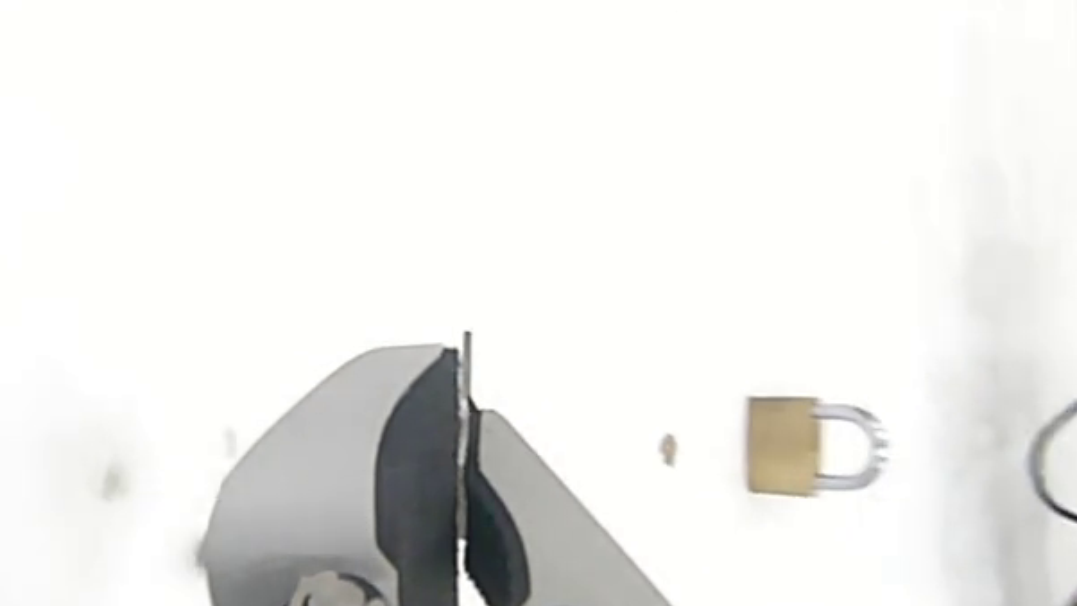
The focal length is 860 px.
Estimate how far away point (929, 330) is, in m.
0.502
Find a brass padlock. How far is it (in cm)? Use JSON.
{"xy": [780, 429], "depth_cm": 38.5}
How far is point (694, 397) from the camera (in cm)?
37.3
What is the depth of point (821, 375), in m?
0.433
